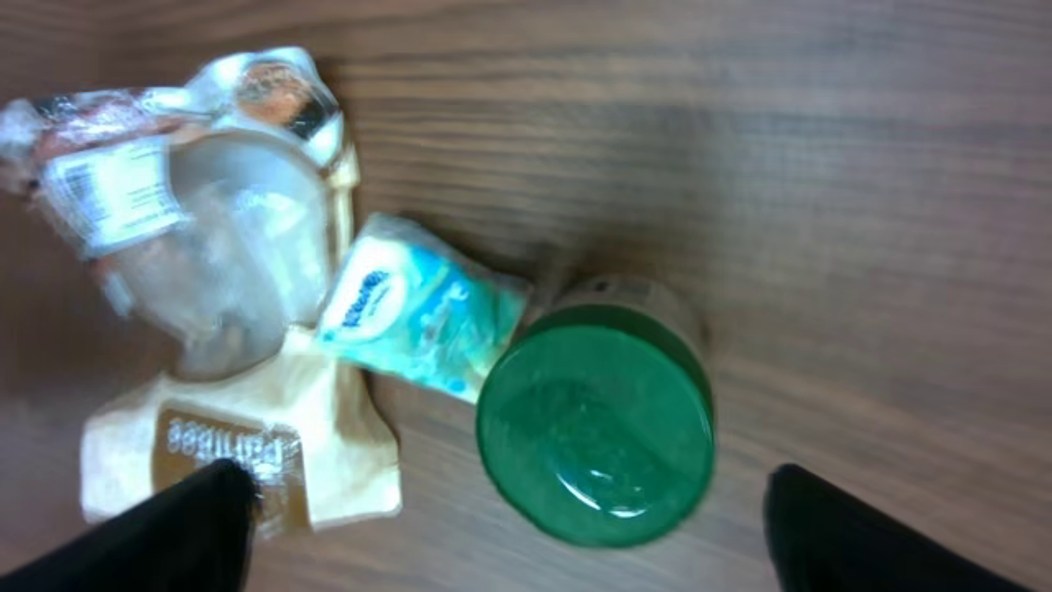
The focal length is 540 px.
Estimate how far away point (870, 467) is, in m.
0.206
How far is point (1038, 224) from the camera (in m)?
0.176
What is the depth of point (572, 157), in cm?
21.4
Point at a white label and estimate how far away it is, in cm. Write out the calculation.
Pixel: (110, 198)
Edges: (103, 148), (125, 246)
Size in the image = sqrt((125 - 103)^2 + (246 - 148)^2) = 100 px
True size ≈ 4.1 cm
Distance = focal length * true size / size in the image = 540 * 4.1 / 100 = 22.1 cm
